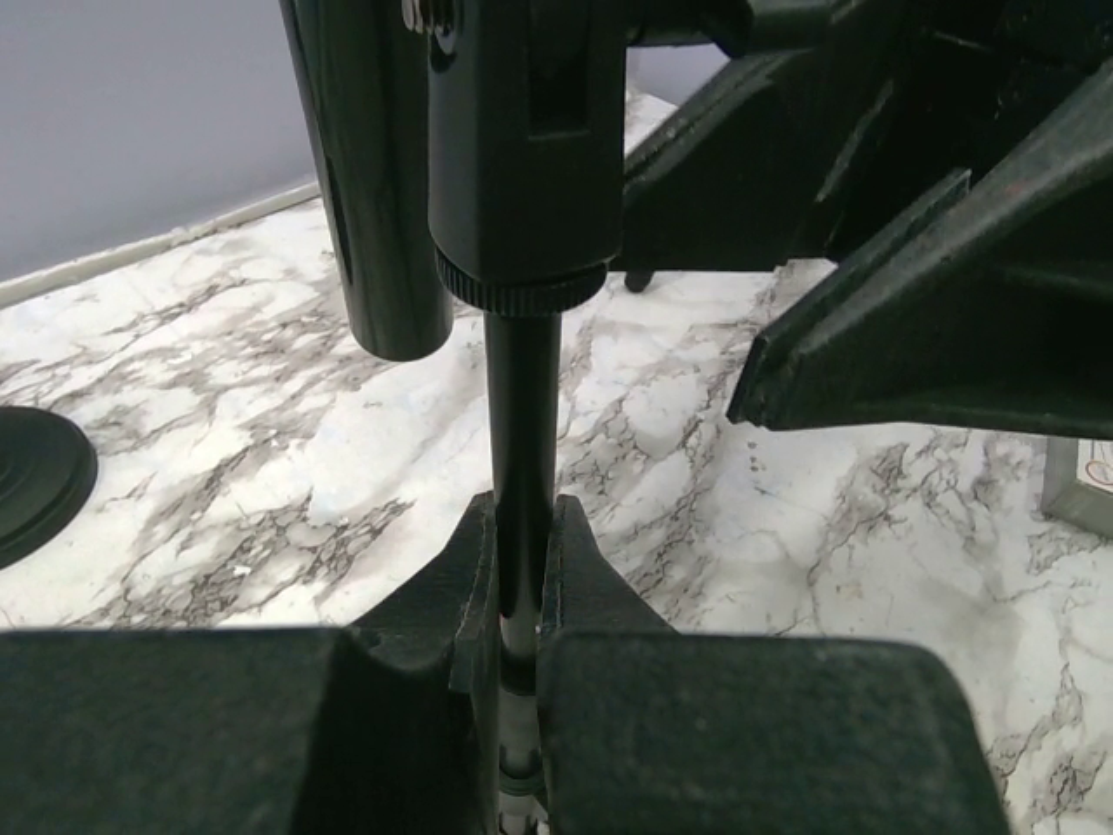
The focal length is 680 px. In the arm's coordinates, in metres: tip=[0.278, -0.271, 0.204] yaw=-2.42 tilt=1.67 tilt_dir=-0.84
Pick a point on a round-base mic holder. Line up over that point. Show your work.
Round-base mic holder: at (47, 460)
Where the gripper would land: (521, 795)
Gap right in the picture ≈ -0.262 m
Gap up in the picture ≈ 0.155 m
Picture right, in the arm's axes = (cos(yaw), sin(yaw)) = (cos(-2.42), sin(-2.42)) = (-0.751, -0.661)
Picture up, in the arm's axes = (-sin(yaw), cos(yaw)) = (0.661, -0.751)
Move = gap right × picture right + gap up × picture up = -0.262 × (-0.751, -0.661) + 0.155 × (0.661, -0.751) = (0.299, 0.057) m
Goal = tip + move = (0.278, -0.271) + (0.299, 0.057) = (0.577, -0.214) m
Distance to move = √(0.299² + 0.057²) = 0.304 m
Lined up to begin with (within 0.02 m)? 0.304 ≥ 0.02, so no
